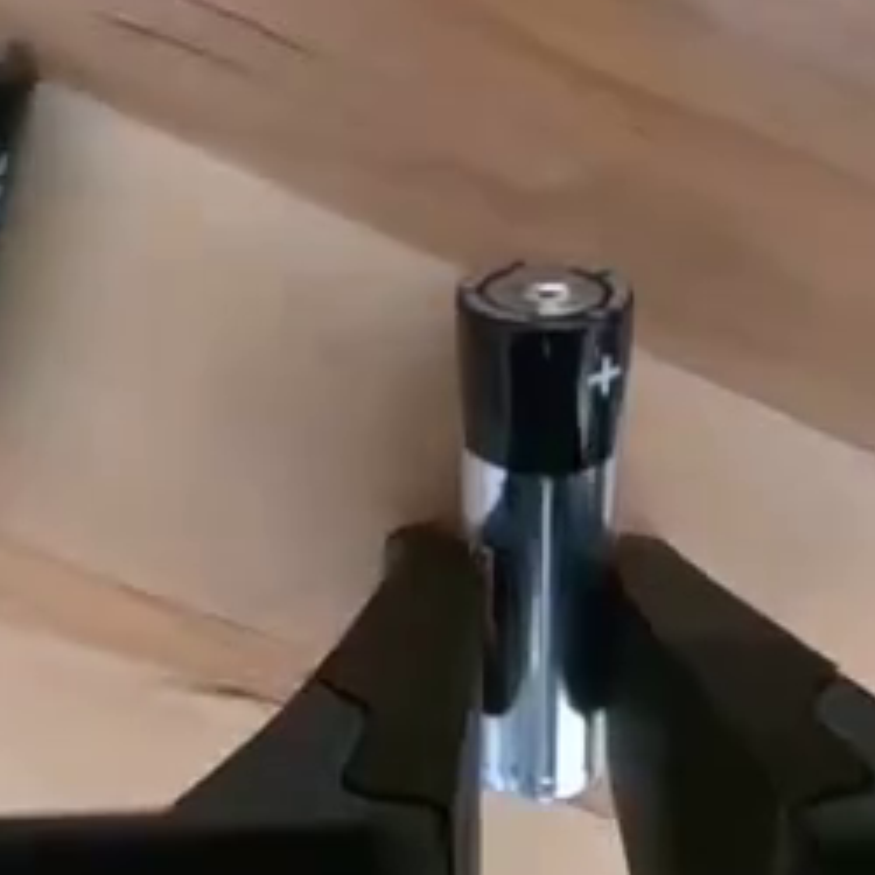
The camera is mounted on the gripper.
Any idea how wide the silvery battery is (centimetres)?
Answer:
1.2cm
